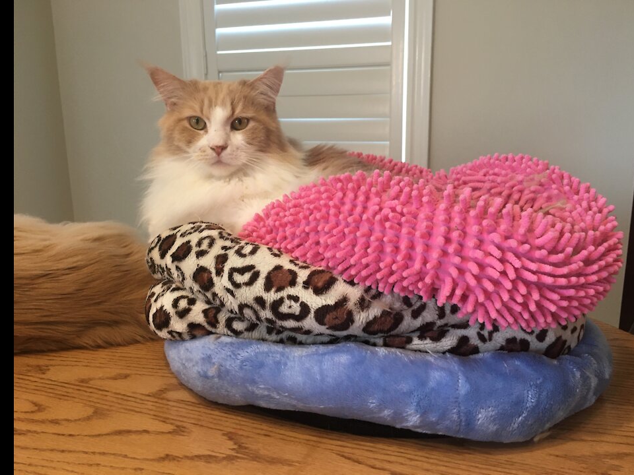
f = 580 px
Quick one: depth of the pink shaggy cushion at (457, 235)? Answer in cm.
55.6cm
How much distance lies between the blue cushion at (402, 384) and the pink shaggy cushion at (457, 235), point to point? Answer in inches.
6.2in
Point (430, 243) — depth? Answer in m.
0.562m
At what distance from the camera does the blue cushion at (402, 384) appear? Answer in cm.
57.1cm
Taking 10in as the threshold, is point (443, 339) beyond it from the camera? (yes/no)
yes
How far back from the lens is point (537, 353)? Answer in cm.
61.9cm
